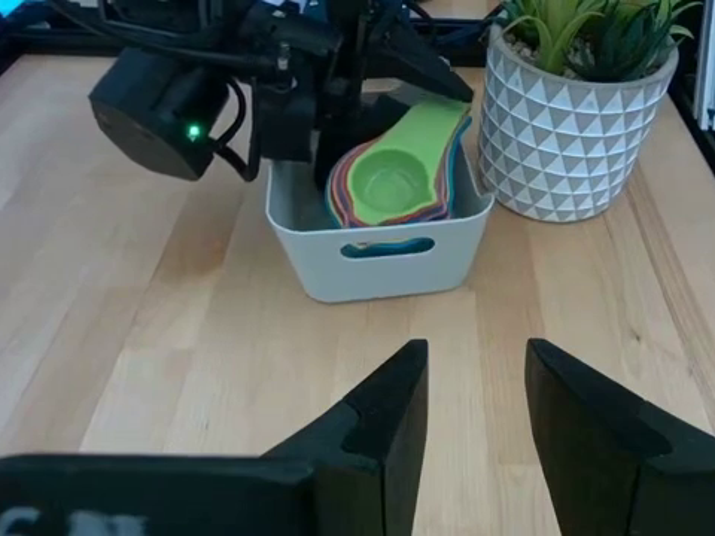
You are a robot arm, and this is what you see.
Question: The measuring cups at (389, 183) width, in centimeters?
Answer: About 7.0 cm

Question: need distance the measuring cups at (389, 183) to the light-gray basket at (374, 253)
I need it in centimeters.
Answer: About 4.7 cm

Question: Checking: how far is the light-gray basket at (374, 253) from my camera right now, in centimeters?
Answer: About 30.9 cm

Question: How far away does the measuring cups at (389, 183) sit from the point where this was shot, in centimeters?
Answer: About 31.4 cm

